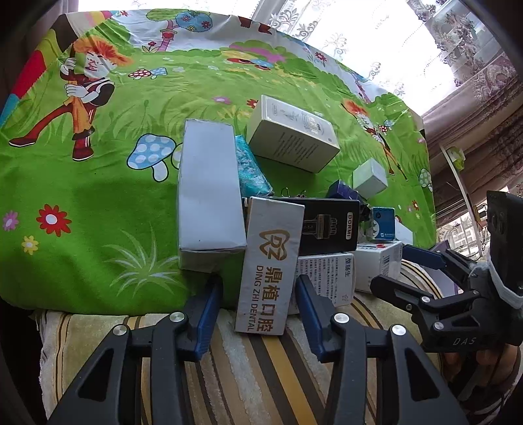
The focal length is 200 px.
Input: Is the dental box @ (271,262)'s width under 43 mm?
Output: yes
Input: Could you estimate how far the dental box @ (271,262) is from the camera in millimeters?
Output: I'd say 107 mm.
